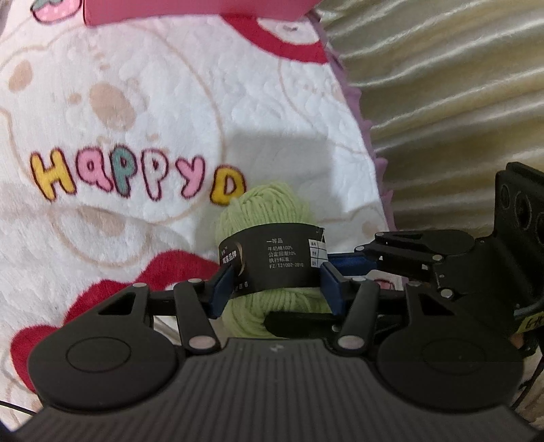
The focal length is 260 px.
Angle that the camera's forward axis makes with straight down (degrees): 34
